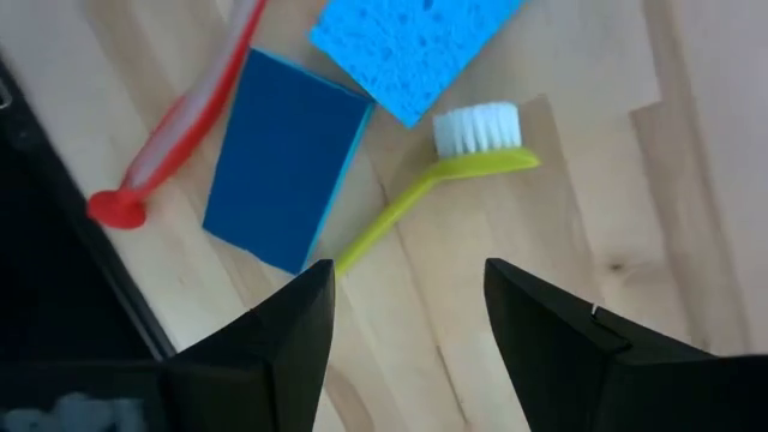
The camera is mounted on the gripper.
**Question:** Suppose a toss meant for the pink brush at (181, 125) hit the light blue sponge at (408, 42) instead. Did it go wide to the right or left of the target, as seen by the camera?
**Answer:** right

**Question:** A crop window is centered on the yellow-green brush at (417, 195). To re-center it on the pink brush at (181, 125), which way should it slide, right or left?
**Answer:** left

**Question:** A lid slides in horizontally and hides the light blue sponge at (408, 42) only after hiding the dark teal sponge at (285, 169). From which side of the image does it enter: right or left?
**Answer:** left

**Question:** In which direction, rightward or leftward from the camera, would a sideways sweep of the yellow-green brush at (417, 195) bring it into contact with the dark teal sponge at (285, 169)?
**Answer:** leftward

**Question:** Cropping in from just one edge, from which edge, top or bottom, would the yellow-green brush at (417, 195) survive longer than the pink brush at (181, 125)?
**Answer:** top

